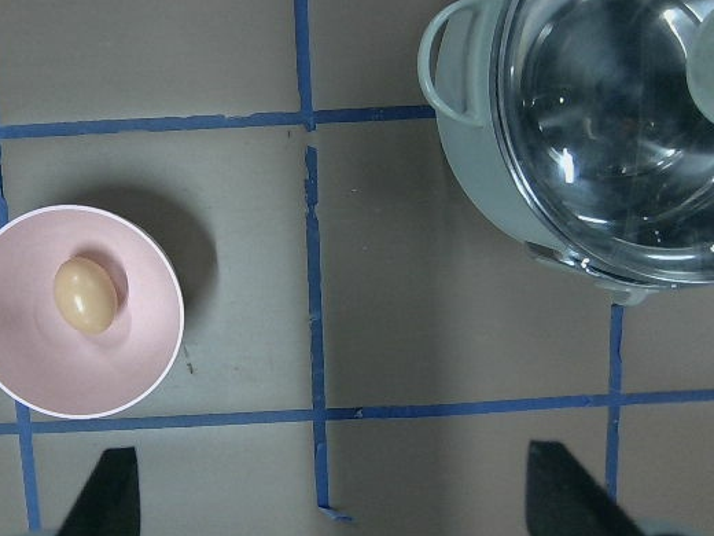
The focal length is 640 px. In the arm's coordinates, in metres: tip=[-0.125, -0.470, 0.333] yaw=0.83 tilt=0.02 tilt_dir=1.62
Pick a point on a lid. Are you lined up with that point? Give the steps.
Lid: pixel (606, 128)
Spot straight below the gripper: (292, 263)
Error right in the image ≈ 0.222 m
Error up in the image ≈ 0.096 m
Image right, in the arm's axes = (cos(yaw), sin(yaw)) = (cos(0.83), sin(0.83)) = (0.675, 0.738)
Image up, in the arm's axes = (-sin(yaw), cos(yaw)) = (-0.738, 0.675)
Move = error right × image right + error up × image up = 0.222 × (0.675, 0.738) + 0.096 × (-0.738, 0.675) = (0.079, 0.229) m
Goal = tip + move = (-0.125, -0.470) + (0.079, 0.229) = (-0.046, -0.241) m
Length of the move = √(0.079² + 0.229²) = 0.242 m
Lined up (within 0.02 m)? 0.242 ≥ 0.02, so no
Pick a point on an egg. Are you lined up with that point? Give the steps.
Egg: pixel (87, 303)
Spot straight below the gripper: (292, 263)
Error right in the image ≈ -0.151 m
Error up in the image ≈ -0.020 m
Image right, in the arm's axes = (cos(yaw), sin(yaw)) = (cos(0.83), sin(0.83)) = (0.675, 0.738)
Image up, in the arm's axes = (-sin(yaw), cos(yaw)) = (-0.738, 0.675)
Move = error right × image right + error up × image up = -0.151 × (0.675, 0.738) + (-0.020) × (-0.738, 0.675) = (-0.087, -0.125) m
Goal = tip + move = (-0.125, -0.470) + (-0.087, -0.125) = (-0.212, -0.595) m
Length of the move = √((-0.087)² + (-0.125)²) = 0.152 m
Lined up (within 0.02 m)? 0.152 ≥ 0.02, so no
